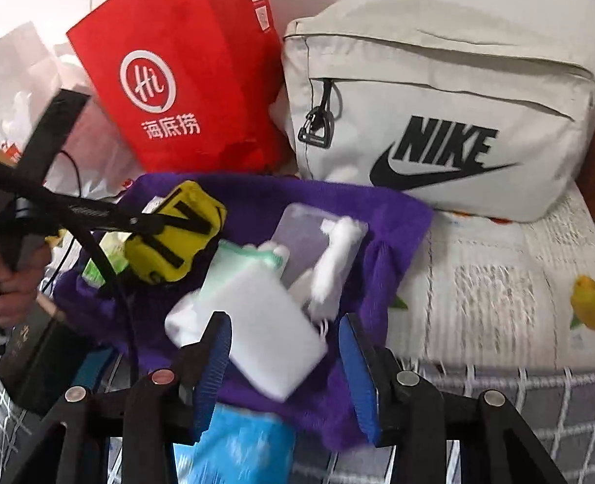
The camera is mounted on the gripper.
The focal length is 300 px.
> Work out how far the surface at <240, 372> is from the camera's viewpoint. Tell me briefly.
0.207 m, roughly.
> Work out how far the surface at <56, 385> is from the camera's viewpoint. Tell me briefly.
0.208 m, roughly.
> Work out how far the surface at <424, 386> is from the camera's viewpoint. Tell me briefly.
0.071 m, roughly.
